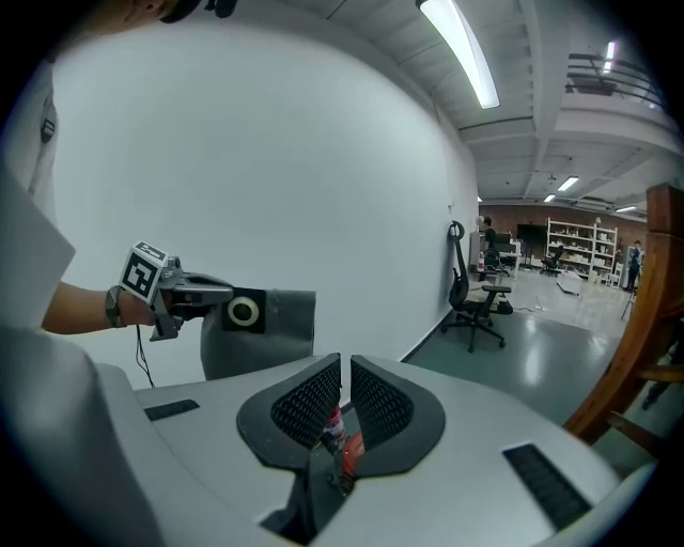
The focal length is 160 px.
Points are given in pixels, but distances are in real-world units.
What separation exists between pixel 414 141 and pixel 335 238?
956mm

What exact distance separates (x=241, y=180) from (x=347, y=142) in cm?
47.2

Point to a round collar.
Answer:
[244, 310]

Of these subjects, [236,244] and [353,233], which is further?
[353,233]

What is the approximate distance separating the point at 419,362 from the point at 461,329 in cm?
73.2

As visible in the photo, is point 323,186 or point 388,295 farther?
point 388,295

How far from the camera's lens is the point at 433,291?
129.8 centimetres

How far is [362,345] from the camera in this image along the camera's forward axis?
0.831 meters

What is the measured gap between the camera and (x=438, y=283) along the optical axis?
134.7cm

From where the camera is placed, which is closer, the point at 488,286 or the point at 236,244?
the point at 236,244

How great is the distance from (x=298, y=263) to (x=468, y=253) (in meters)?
2.459

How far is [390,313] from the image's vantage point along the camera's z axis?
3.085 ft

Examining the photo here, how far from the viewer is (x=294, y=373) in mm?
81

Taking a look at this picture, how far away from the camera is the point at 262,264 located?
1.561 feet

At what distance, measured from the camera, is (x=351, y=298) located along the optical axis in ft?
2.386

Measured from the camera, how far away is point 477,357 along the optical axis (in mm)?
1077

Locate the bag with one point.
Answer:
(280, 333)

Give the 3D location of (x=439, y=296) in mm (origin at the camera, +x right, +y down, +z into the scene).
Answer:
(909, 213, 1421)

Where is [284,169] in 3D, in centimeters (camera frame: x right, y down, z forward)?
(-19.9, -34.7, 46.2)
